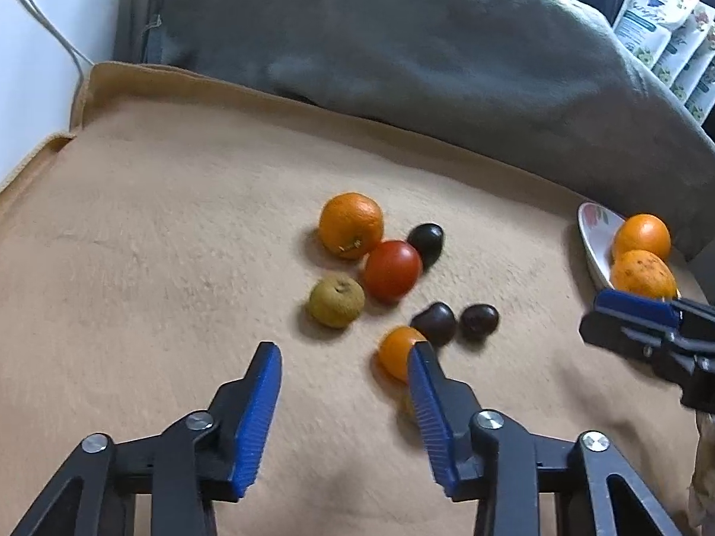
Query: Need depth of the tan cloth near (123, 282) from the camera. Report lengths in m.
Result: Around 0.153 m
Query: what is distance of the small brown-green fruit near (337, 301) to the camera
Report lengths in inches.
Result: Around 6.5 in
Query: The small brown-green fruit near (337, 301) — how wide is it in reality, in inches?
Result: Around 1.0 in
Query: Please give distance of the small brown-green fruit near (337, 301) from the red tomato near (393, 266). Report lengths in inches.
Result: Around 1.5 in
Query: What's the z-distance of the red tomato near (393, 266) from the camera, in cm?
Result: Around 18.7 cm
